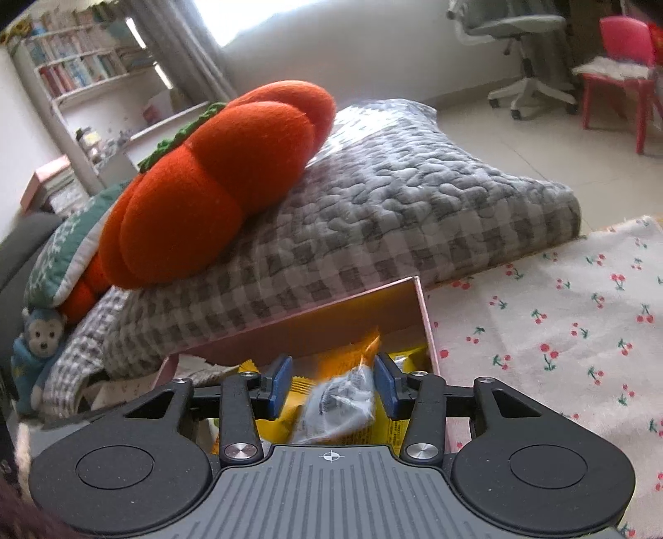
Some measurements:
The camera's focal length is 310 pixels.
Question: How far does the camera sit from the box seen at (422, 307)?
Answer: Roughly 176 mm

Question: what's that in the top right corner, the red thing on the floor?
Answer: it's a small red chair with a pale cushion on its seat.

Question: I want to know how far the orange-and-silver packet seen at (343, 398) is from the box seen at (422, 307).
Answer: Roughly 81 mm

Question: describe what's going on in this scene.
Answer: a gripper is positioned over an open pinkish box holding some colorful packets, next to a white cloth with a cherry print. behind it there's a grey checkered quilted cushion or bedding with an orange pumpkin-like plush on top. further back you can see a bookshelf, a curtain, an office chair and a small red chair.

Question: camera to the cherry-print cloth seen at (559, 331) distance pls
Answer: Roughly 161 mm

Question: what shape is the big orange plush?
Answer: rounded and lobed, like a pumpkin

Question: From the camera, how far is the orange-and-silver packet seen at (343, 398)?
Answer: Roughly 120 mm

